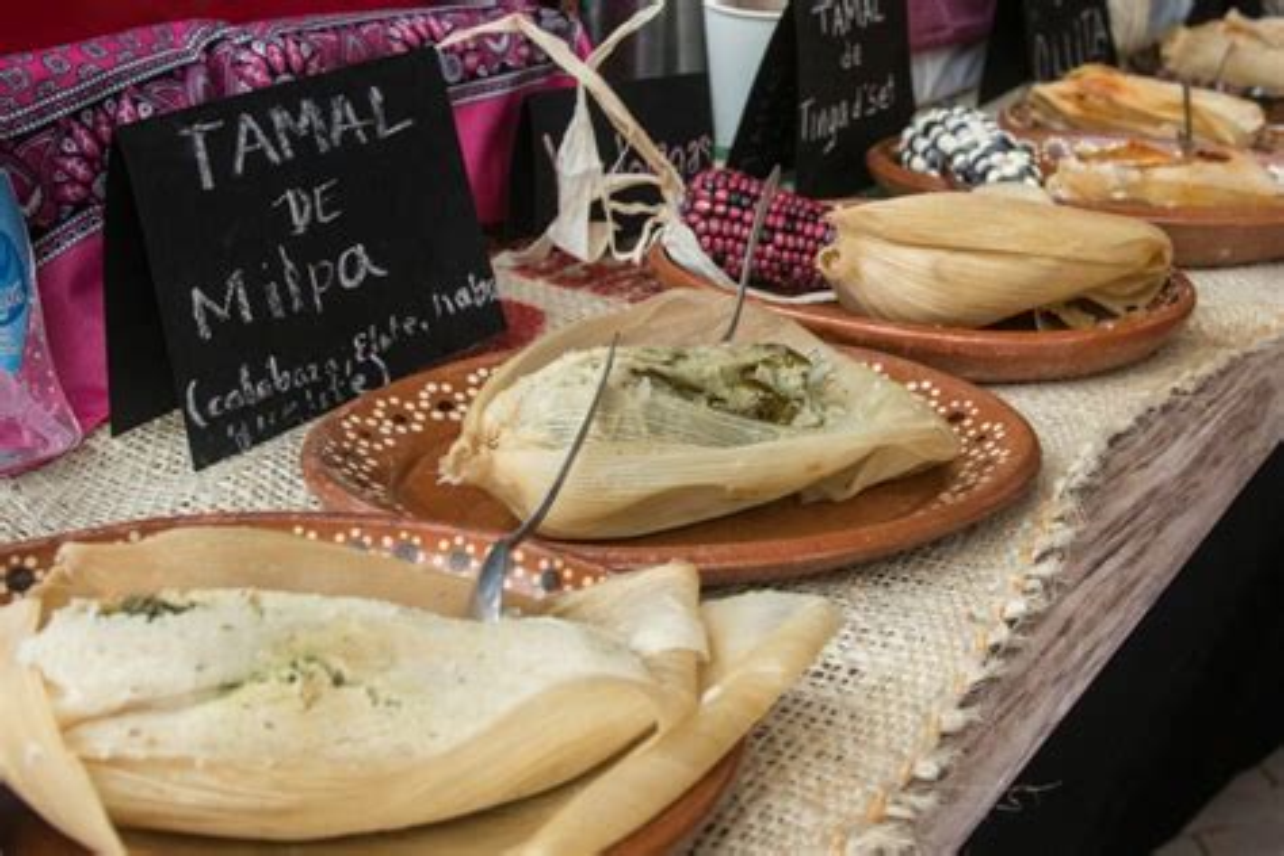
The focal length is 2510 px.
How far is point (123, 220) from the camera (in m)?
0.866
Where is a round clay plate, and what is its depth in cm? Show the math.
Pixel: (727, 545)
Endpoints: (304, 464), (1019, 491)
Apparent size = sqrt((1019 - 304)**2 + (491 - 464)**2) = 716 px
True size ~ 24.4 cm
Distance = focal length * true size / apparent size = 2510 * 24.4 / 716 = 85.5 cm
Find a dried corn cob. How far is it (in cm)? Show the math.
Pixel: (778, 234)
Endpoints: (686, 190), (827, 285)
Apparent size = sqrt((827 - 686)**2 + (285 - 190)**2) = 170 px
True size ~ 7.1 cm
Distance = focal length * true size / apparent size = 2510 * 7.1 / 170 = 104.8 cm
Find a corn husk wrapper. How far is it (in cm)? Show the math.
Pixel: (692, 442)
Endpoints: (442, 459), (946, 426)
Apparent size = sqrt((946 - 442)**2 + (459 - 426)**2) = 505 px
True size ~ 16.8 cm
Distance = focal length * true size / apparent size = 2510 * 16.8 / 505 = 83.5 cm
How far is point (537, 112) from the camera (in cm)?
109.9
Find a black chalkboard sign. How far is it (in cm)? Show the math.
Pixel: (288, 253)
Endpoints: (109, 377), (456, 139)
Apparent size = sqrt((456 - 109)**2 + (377 - 139)**2) = 421 px
True size ~ 15.2 cm
Distance = focal length * true size / apparent size = 2510 * 15.2 / 421 = 90.6 cm
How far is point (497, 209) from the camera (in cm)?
112.7
